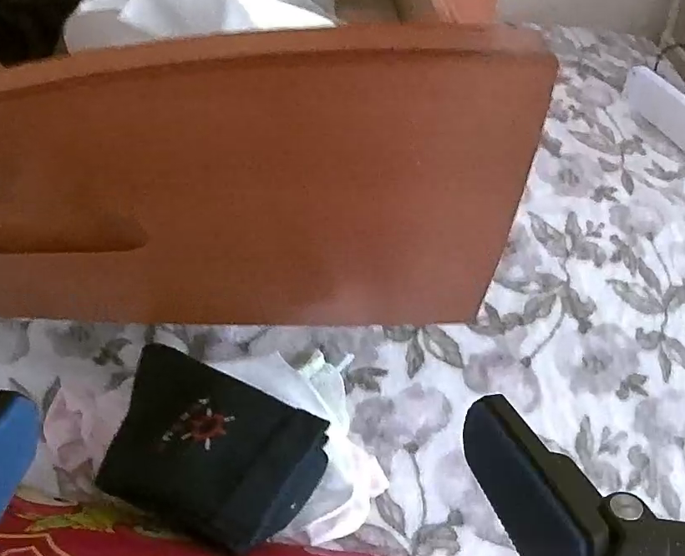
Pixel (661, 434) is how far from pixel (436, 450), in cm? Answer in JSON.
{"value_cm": 18.2}
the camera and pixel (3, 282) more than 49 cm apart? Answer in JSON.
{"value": false}
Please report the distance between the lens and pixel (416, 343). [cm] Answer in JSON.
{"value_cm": 37.4}
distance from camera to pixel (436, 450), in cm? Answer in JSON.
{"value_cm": 32.9}
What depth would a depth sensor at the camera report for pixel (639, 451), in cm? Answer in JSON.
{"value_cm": 31.9}
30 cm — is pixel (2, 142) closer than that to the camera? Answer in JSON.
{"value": true}
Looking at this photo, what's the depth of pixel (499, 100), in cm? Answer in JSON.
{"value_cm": 14.0}
